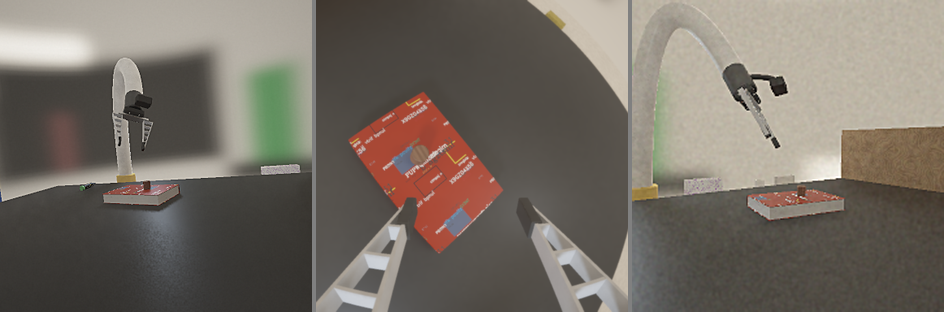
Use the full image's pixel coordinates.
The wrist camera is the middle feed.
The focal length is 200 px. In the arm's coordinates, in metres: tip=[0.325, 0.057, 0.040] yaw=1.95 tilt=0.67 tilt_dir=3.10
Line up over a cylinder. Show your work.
Cylinder: pixel (419, 155)
Where the gripper would land if lowered vertically: (430, 207)
Error right in the image: about -0.020 m
Error up in the image: about 0.058 m
Image right, in the arm's axes = (cos(yaw), sin(yaw)) = (cos(1.95), sin(1.95)) = (-0.370, 0.929)
Image up, in the arm's axes = (-sin(yaw), cos(yaw)) = (-0.929, -0.370)
Move = error right * image right + error up * image up = -0.020 * (-0.370, 0.929) + 0.058 * (-0.929, -0.370) = (-0.046, -0.040) m
New position = tip + move = (0.325, 0.057) + (-0.046, -0.040) = (0.279, 0.017) m
Length of the move = sqrt((-0.046)^2 + (-0.040)^2) = 0.061 m
Lined up to begin with (within 0.02 m)? 0.061 >= 0.02, so no
